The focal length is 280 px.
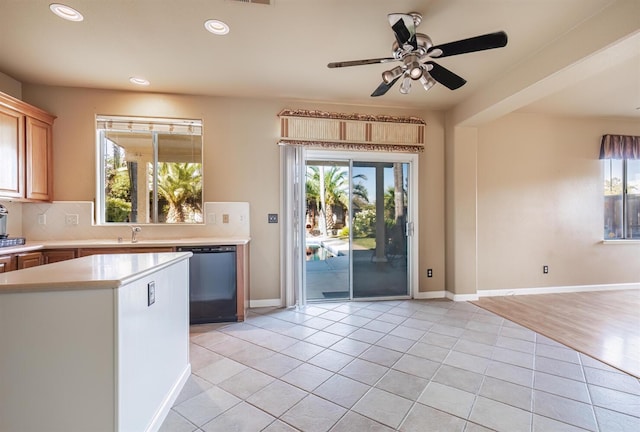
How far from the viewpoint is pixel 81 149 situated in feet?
11.3

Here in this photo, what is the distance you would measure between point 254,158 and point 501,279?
4091 millimetres

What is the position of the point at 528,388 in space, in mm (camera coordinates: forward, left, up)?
(1990, -1483, -1227)

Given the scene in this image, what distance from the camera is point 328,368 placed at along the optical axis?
2.26 m

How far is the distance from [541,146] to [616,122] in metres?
1.45

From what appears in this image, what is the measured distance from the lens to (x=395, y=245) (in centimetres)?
420

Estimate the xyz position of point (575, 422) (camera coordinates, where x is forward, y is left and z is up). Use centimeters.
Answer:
(166, -152, -123)

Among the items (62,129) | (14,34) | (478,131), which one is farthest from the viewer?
(478,131)

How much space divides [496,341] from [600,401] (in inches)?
35.3

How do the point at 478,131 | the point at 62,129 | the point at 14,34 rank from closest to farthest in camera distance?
the point at 14,34
the point at 62,129
the point at 478,131

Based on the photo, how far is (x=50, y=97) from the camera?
3.38 meters

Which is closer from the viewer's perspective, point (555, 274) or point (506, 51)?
point (506, 51)

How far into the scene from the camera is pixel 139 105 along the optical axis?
3.54 m

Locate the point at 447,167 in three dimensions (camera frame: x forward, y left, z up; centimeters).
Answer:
(417, -190, 72)

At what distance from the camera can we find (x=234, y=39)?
2.49 m

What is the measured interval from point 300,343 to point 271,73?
286 centimetres

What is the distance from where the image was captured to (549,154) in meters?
4.39

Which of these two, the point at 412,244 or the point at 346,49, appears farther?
the point at 412,244

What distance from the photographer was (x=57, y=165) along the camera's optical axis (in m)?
3.39

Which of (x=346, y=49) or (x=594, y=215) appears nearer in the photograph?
(x=346, y=49)

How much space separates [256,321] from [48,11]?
3.31 m

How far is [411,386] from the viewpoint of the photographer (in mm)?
2016

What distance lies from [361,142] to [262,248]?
201 centimetres
